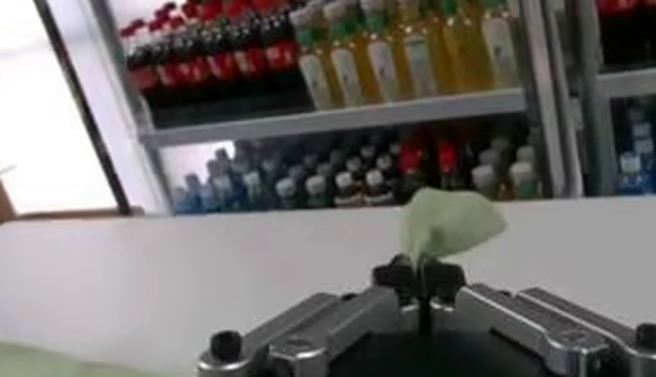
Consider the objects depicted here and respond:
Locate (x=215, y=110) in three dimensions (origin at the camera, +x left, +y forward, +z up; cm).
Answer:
(23.2, 139.0, 16.7)

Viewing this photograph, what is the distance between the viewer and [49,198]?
9.681ft

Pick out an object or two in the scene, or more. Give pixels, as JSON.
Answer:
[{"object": "small peak", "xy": [446, 225]}]

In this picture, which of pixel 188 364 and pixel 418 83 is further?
pixel 418 83

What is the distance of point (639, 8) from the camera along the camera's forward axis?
0.909 m

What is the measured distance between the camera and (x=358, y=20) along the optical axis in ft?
3.832

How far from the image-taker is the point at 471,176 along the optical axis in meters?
1.177

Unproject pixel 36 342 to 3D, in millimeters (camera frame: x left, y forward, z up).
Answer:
(242, 584, -127)

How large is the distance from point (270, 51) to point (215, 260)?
0.706m

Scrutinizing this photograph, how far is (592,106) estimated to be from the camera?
38.47 inches

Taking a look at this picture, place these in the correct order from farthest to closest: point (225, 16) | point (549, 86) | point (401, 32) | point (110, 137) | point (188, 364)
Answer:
point (110, 137), point (225, 16), point (401, 32), point (549, 86), point (188, 364)

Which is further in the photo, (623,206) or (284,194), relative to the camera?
(284,194)

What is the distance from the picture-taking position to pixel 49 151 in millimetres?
2803

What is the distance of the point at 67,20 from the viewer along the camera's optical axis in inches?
94.44

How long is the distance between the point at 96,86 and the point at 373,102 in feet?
5.222

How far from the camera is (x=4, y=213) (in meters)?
2.894

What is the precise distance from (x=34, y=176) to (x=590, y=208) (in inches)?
111.43

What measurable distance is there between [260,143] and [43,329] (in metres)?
1.109
